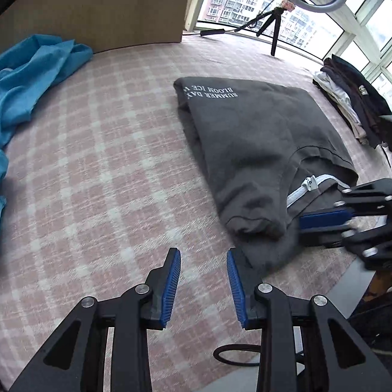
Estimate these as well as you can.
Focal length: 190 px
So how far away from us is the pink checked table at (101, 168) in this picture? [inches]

6.8 inches.

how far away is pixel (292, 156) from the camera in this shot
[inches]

7.5 inches.

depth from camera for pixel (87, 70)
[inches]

9.2 inches.

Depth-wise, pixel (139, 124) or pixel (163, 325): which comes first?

Pixel (163, 325).

